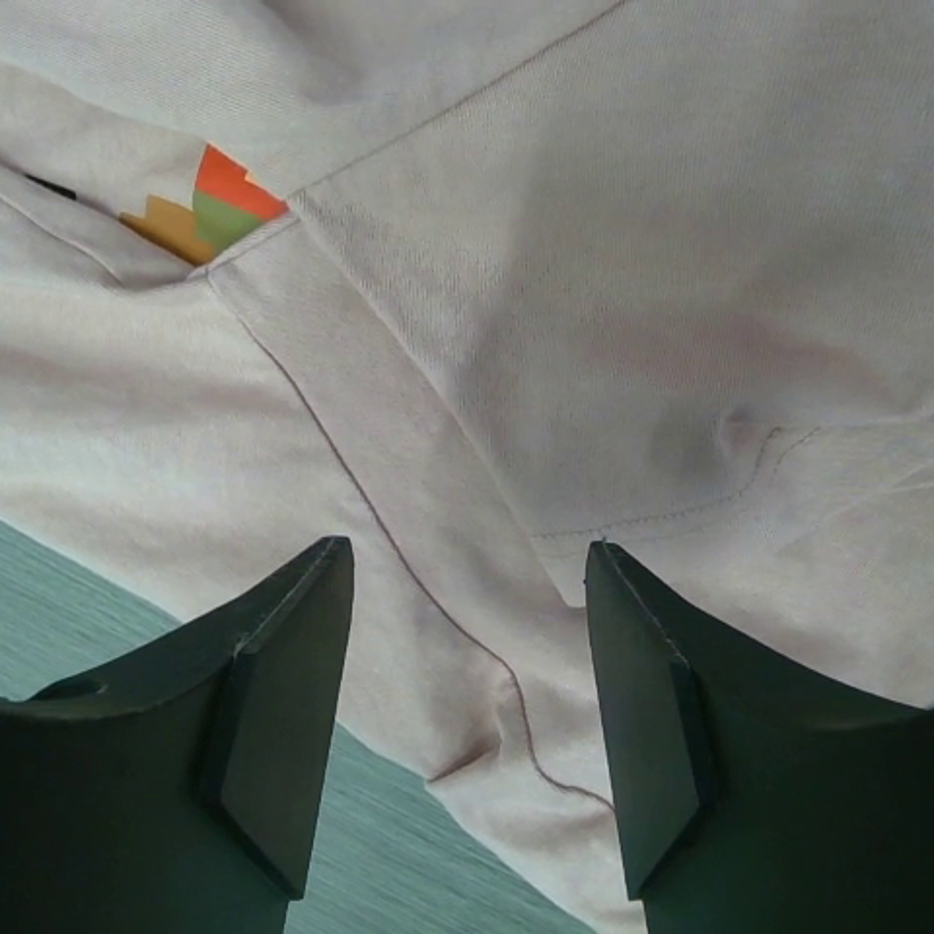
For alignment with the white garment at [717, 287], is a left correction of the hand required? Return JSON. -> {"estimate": false}
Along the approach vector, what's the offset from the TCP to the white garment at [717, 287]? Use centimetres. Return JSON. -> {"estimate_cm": 4.3}
